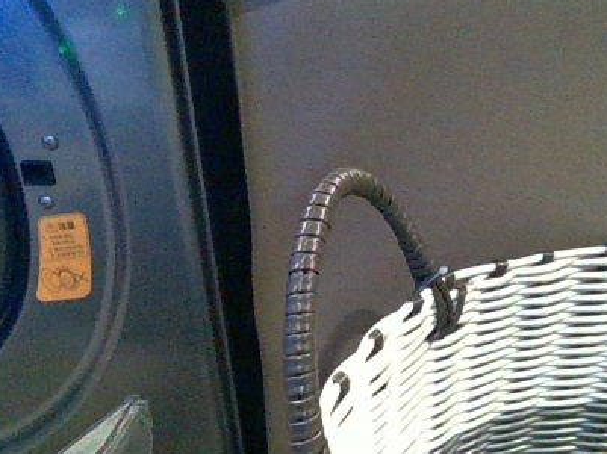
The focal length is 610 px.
real distance the spot at (183, 371) to the spot at (556, 20): 32.7 cm
straight-line distance the spot at (252, 62) to the spot at (501, 345): 22.3 cm
the spot at (575, 385)–the spot at (489, 17) distance: 24.0 cm
